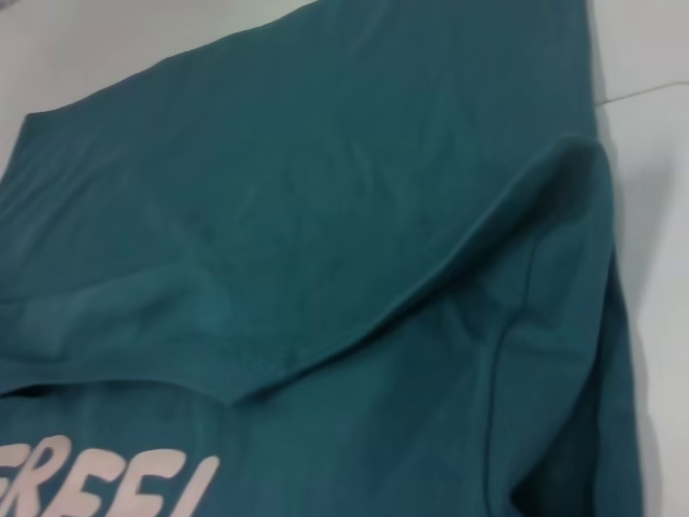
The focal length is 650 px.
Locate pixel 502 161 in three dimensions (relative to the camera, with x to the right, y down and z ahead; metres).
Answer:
(0.077, -0.051, 0.331)

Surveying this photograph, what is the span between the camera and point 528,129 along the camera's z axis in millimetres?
337

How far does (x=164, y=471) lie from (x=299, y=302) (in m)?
0.10

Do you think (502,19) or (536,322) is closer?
(536,322)

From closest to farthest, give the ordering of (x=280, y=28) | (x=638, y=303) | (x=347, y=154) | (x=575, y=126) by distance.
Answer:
(x=638, y=303) < (x=575, y=126) < (x=347, y=154) < (x=280, y=28)

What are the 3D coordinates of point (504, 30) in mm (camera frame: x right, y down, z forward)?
(93, -139, 396)

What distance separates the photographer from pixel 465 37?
411mm

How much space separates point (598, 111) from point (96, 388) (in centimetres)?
30.6

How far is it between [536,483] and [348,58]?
0.33 m

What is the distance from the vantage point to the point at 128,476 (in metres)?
0.32

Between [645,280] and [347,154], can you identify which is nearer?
[645,280]

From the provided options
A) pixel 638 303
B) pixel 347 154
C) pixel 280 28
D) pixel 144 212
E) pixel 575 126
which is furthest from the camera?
pixel 280 28

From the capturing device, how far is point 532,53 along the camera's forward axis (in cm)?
37.2

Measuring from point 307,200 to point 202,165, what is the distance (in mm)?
119

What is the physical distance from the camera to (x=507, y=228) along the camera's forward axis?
0.29 metres

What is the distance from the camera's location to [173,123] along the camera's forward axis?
529 millimetres

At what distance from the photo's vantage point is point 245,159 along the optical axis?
0.45 meters

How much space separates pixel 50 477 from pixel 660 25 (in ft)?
1.29

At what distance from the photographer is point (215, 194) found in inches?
17.25

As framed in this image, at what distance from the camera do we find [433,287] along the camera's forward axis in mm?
299

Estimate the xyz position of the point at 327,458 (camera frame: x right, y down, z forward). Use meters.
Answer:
(-0.009, 0.081, 0.268)

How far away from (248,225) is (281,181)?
3.6 centimetres

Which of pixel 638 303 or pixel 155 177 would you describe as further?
pixel 155 177
